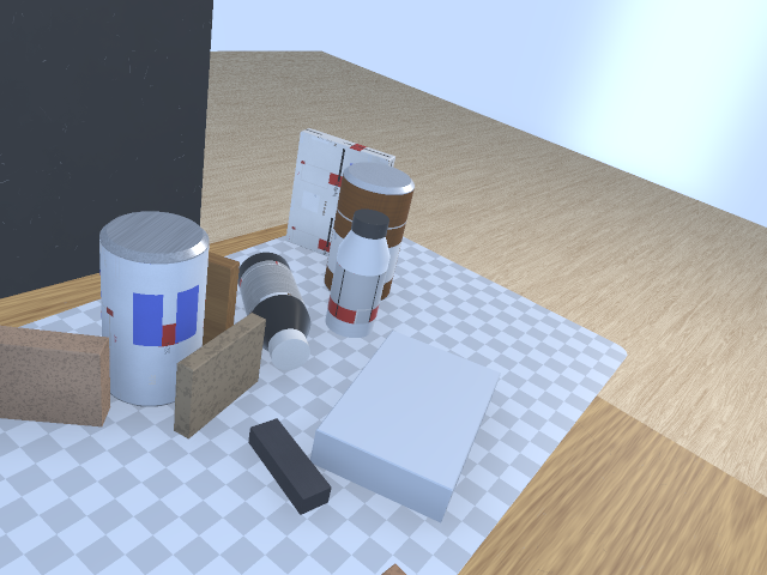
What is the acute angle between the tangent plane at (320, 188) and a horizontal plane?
90 degrees.

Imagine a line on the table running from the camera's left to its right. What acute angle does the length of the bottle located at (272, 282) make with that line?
71 degrees.

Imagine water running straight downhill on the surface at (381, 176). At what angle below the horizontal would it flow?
0 degrees.

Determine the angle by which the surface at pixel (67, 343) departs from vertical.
90 degrees.

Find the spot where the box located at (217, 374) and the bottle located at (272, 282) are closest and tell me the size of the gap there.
0.8 cm.

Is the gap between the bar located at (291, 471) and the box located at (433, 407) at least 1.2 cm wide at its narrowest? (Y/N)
N.

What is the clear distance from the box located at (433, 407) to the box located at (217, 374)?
7.1 cm.

